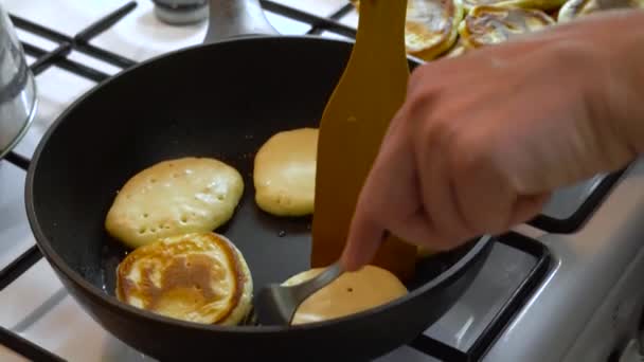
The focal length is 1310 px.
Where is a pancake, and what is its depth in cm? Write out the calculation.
Pixel: (174, 200)
Edge pixels: (105, 222), (242, 179)
Size in the image = sqrt((242 - 105)^2 + (222 - 179)^2) = 144 px
Physical size ≈ 7.8 cm
Distance from the camera = focal length * physical size / size in the image = 1310 * 7.8 / 144 = 71.0 cm
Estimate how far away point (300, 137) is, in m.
0.750
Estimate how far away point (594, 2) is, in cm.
82.8
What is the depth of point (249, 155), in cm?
76.3
